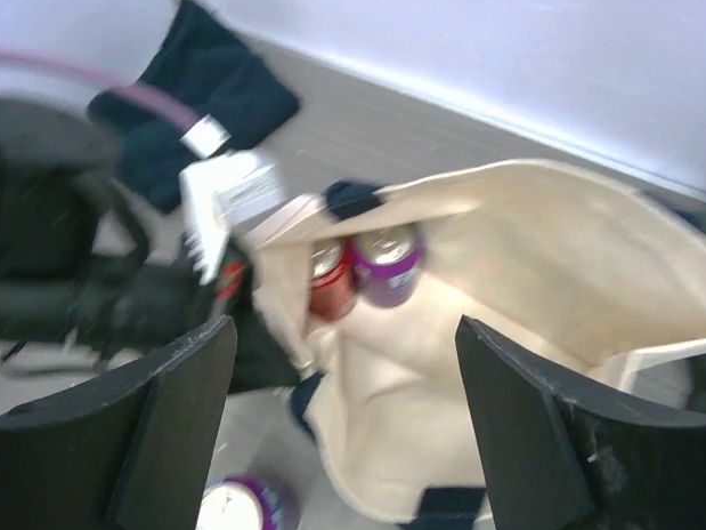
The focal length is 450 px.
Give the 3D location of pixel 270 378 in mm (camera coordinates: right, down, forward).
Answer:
(-60, 83, 325)

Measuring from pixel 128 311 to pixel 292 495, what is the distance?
0.868 ft

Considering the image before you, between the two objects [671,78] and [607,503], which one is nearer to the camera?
[607,503]

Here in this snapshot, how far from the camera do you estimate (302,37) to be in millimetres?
666

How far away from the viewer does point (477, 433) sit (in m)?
0.126

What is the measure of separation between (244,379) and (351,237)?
0.492ft

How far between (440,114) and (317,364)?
406 mm

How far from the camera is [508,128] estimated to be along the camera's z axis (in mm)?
586

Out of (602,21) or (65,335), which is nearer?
(65,335)

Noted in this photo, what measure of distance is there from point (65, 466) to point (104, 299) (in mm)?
195

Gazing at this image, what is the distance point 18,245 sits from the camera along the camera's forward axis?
0.198m

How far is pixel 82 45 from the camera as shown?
2.014ft

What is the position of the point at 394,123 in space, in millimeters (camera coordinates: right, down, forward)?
(55, -188, 602)

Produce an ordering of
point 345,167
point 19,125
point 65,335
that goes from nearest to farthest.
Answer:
point 19,125 → point 65,335 → point 345,167

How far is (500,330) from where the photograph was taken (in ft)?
1.524

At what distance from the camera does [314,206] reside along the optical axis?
270mm

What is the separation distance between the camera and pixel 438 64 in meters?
0.586

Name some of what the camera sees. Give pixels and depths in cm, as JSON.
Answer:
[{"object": "purple can", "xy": [388, 263], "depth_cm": 37.5}, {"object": "red can", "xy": [331, 281], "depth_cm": 39.9}]
